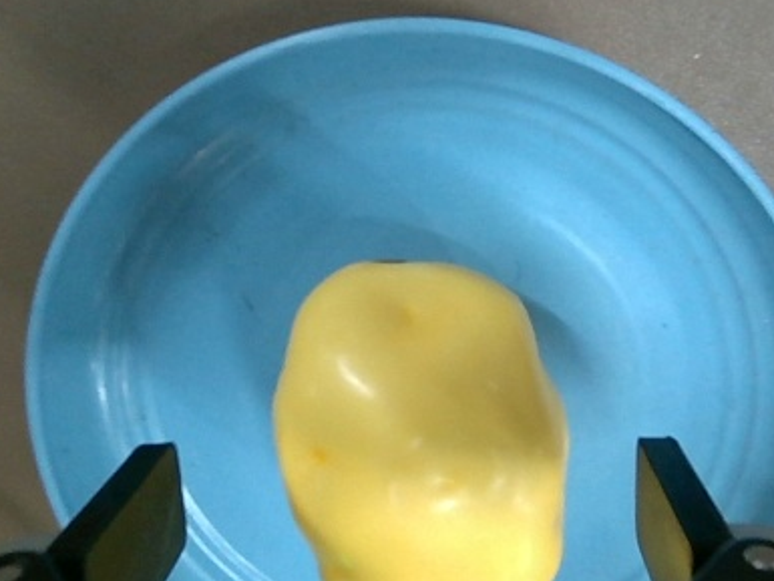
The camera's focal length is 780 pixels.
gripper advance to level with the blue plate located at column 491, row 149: 2.3 cm
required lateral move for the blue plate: Right
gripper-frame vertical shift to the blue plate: 7.7 cm up
